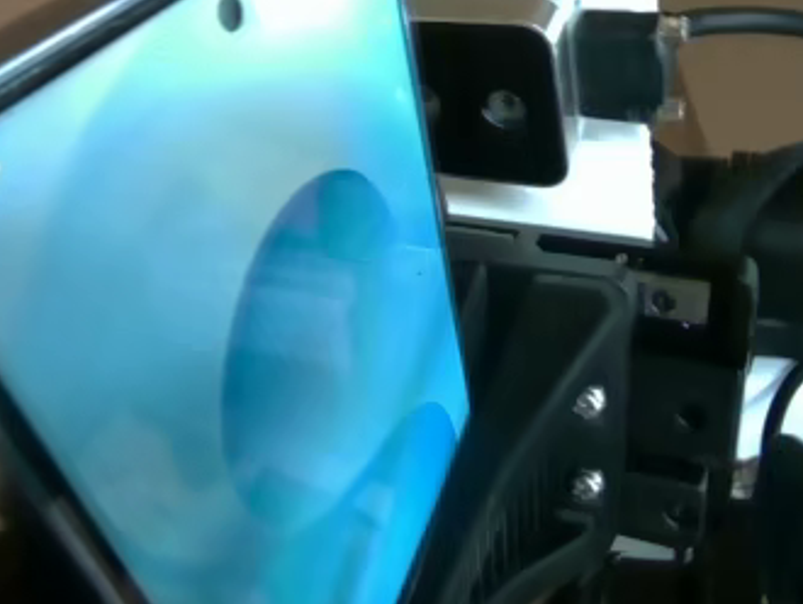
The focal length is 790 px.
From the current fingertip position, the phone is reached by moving 2.6 centimetres to the left, 3.4 centimetres up and 1.3 centimetres back.
